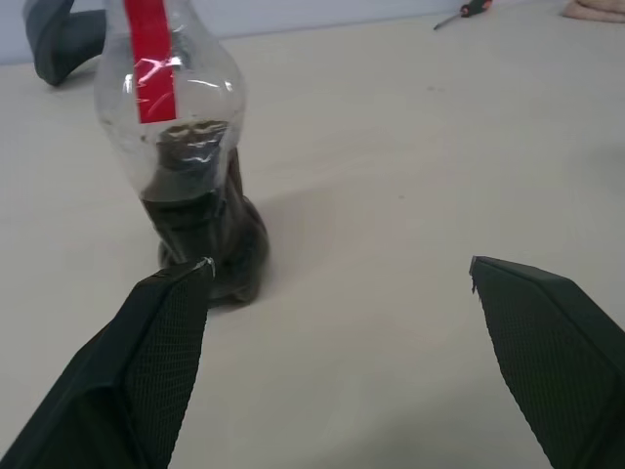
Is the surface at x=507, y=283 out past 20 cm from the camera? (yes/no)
no
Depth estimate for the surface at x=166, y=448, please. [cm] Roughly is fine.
7 cm
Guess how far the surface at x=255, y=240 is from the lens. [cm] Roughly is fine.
20 cm
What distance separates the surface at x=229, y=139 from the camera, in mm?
146 mm
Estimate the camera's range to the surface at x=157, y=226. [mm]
158 mm
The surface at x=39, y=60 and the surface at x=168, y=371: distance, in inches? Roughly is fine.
18 in
